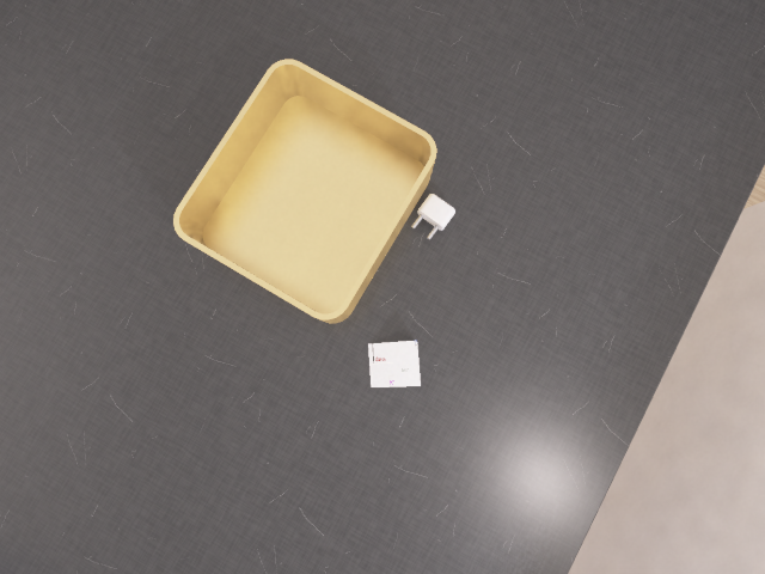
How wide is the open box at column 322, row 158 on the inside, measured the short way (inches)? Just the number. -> 6.6
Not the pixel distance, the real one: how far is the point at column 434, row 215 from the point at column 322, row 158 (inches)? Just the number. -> 5.2
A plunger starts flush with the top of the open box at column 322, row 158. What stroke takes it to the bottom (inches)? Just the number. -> 2.2
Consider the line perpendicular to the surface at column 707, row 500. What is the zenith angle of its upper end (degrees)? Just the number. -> 90
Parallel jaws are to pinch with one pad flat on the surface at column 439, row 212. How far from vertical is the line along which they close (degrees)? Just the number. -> 1
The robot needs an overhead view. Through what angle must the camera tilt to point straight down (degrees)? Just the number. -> 7
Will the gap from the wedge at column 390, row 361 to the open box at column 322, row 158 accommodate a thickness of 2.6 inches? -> no
